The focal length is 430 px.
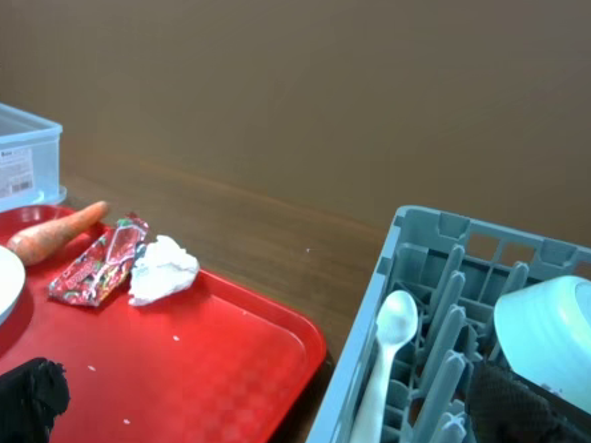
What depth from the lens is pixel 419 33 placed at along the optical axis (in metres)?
0.534

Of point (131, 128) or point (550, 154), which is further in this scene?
point (131, 128)

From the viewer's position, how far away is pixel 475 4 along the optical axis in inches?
19.82

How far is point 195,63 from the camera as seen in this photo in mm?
656

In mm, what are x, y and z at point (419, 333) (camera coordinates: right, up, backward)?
(113, -102, -404)

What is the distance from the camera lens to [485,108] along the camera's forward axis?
0.537 metres

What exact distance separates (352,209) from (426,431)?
38.4 cm

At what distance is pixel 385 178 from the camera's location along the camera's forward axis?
614 millimetres

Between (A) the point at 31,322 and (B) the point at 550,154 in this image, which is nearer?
(A) the point at 31,322

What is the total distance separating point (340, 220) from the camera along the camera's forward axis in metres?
0.646

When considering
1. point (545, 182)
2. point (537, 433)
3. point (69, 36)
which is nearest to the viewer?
point (537, 433)

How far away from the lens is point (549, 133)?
52.3 centimetres

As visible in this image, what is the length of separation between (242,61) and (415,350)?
0.464m

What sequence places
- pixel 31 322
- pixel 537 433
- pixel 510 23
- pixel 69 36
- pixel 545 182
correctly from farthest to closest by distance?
pixel 69 36
pixel 545 182
pixel 510 23
pixel 31 322
pixel 537 433

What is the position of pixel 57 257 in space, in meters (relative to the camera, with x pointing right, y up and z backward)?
(-0.252, -0.038, -0.438)

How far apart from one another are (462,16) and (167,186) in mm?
458

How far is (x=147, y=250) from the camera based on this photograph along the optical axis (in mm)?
406

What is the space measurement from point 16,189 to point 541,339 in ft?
1.776

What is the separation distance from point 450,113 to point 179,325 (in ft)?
1.353

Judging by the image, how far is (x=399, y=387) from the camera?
31.5 centimetres

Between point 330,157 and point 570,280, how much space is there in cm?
36.9

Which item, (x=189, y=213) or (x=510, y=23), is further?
(x=189, y=213)

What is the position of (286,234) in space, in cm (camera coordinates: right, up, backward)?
(-1.3, -1.8, -57.6)
